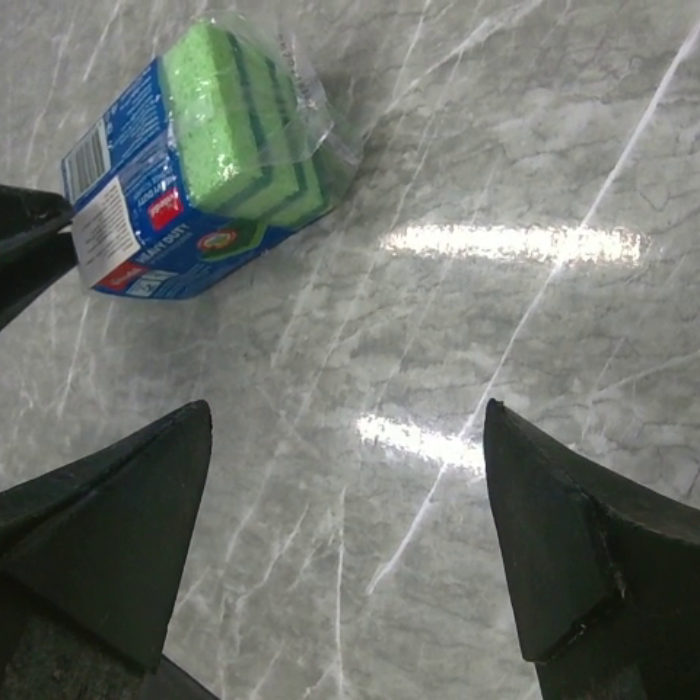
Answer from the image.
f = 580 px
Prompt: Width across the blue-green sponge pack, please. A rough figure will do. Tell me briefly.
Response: Edge to edge, the blue-green sponge pack spans 4 inches.

